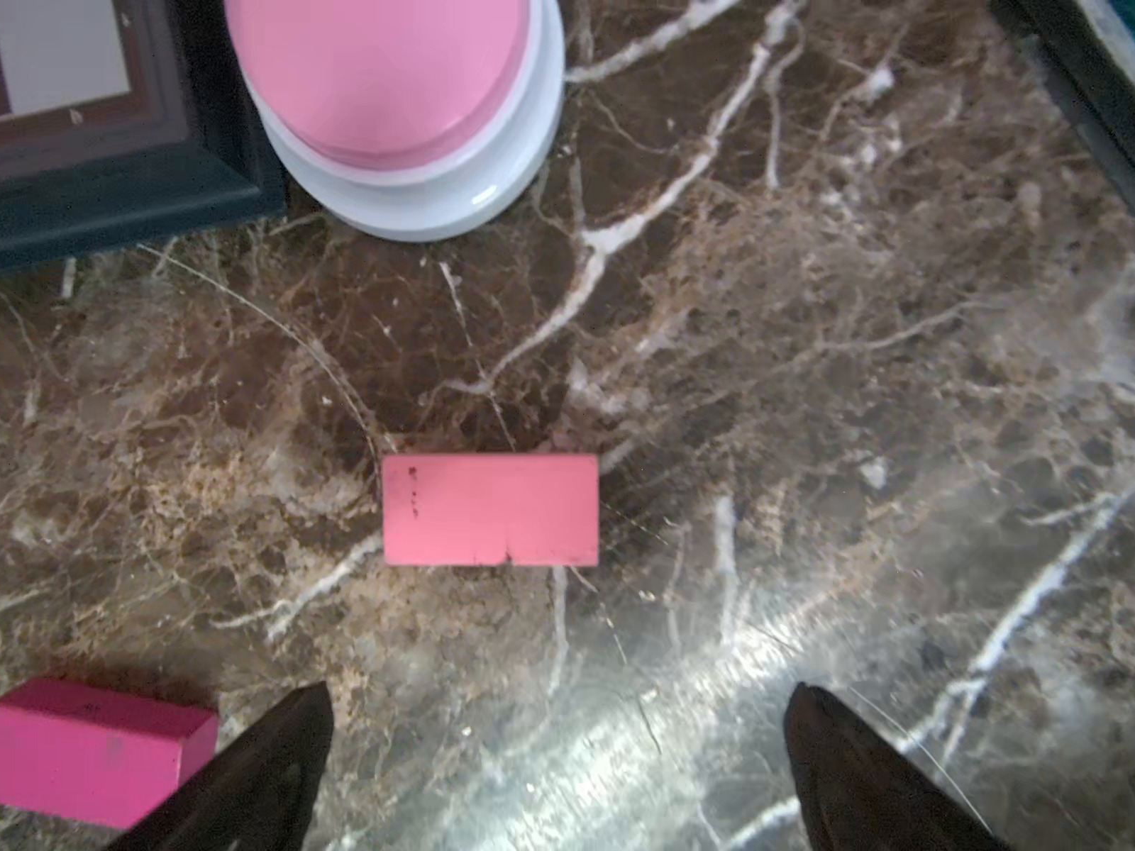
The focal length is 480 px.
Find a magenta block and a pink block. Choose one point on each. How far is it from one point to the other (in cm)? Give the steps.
Magenta block: pixel (93, 753), depth: about 14.0 cm
Pink block: pixel (490, 510), depth: about 13.3 cm
Difference in the image plane: about 13.6 cm
Depth difference = 14.0 - 13.3 = 0.7 cm
Distance = sqrt(difference in the image plane^2 + depth difference^2) = sqrt(13.6^2 + 0.7^2) = 13.6 cm
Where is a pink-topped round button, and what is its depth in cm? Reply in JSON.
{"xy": [394, 97], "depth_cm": 11.1}
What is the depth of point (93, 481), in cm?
15.1
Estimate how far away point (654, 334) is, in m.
0.145
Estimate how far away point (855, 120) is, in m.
0.140
